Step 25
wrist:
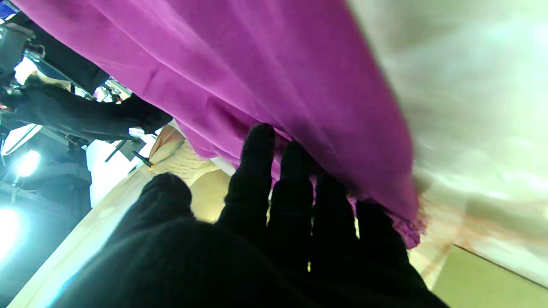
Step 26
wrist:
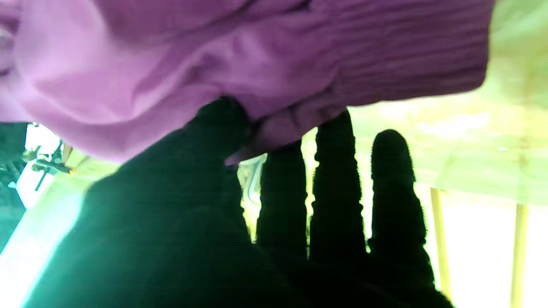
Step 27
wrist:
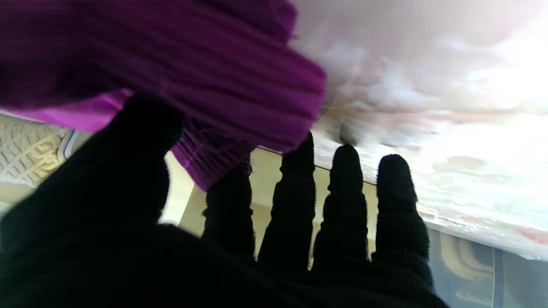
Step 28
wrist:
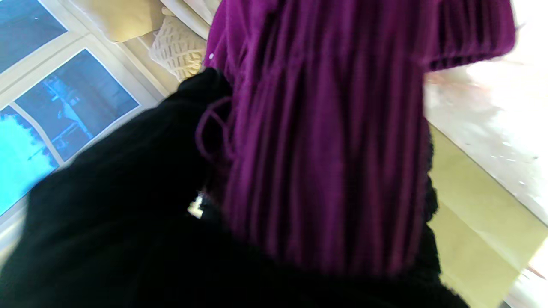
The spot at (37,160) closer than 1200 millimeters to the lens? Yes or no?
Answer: yes
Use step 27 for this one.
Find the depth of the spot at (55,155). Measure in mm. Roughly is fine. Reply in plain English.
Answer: Somewhere near 585 millimeters.
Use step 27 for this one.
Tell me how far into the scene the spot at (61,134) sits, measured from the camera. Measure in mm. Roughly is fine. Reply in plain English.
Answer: Estimated at 607 millimeters.
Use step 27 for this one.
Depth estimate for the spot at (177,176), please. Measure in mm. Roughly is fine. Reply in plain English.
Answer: Estimated at 625 millimeters.
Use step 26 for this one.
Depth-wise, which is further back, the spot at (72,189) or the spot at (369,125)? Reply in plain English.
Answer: The spot at (72,189) is further.
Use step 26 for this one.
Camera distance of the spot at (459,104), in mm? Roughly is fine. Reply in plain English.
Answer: 129 millimeters, roughly.
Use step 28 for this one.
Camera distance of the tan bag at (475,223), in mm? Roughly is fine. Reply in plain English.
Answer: The depth is 233 millimeters.
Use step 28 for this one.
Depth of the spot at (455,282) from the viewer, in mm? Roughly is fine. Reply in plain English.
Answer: 222 millimeters.
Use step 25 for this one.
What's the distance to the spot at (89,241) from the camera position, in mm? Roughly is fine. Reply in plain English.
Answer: 879 millimeters or so.
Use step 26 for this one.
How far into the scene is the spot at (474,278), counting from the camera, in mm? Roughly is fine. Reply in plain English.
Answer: The camera is 316 millimeters from the spot at (474,278).
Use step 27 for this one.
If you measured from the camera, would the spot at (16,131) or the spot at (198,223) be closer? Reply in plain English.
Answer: It's the spot at (198,223).
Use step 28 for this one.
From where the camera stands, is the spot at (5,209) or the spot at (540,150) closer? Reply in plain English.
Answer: It looks like the spot at (540,150) is nearer.
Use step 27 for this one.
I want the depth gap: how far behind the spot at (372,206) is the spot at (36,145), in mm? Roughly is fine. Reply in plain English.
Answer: Close to 330 millimeters.
